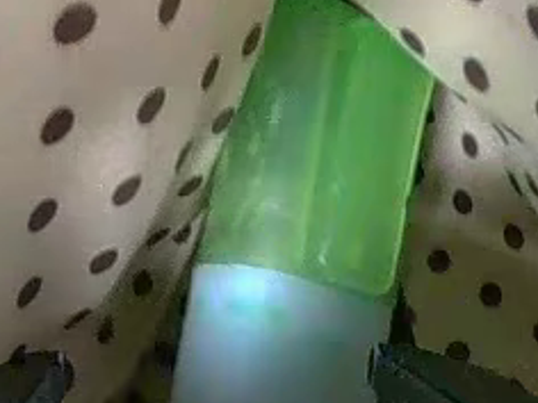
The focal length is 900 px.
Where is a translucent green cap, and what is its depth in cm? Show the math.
Location: (320, 146)
Opposite edges: (296, 271), (350, 10)
Size in pixels = sqrt((350 - 296)^2 + (271 - 10)^2) = 267 px
Actual size ≈ 3.4 cm
Distance from the camera = focal length * actual size / size in pixels = 900 * 3.4 / 267 = 11.5 cm
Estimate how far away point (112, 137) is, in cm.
9.1
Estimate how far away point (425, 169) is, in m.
0.137
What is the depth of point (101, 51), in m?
0.081
